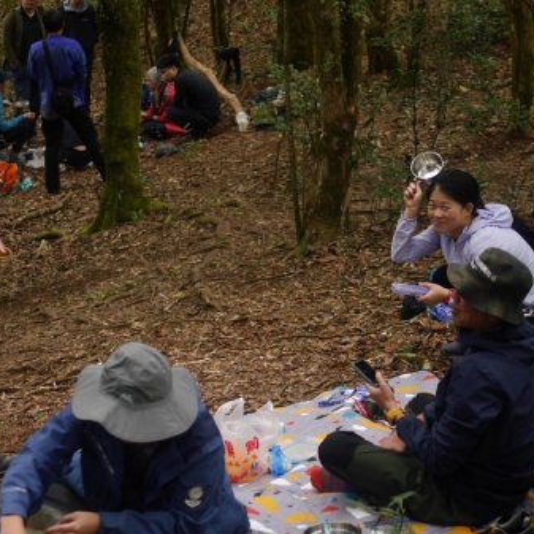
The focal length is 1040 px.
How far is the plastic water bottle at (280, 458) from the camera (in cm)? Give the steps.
Edges: (278, 444), (278, 476)
Actual size ≈ 15.2 cm
Size in the image = 476 − 444 = 32 px
Distance from the camera = focal length × actual size ÷ size in the image = 1040 × 15.2 ÷ 32 = 494.0 cm
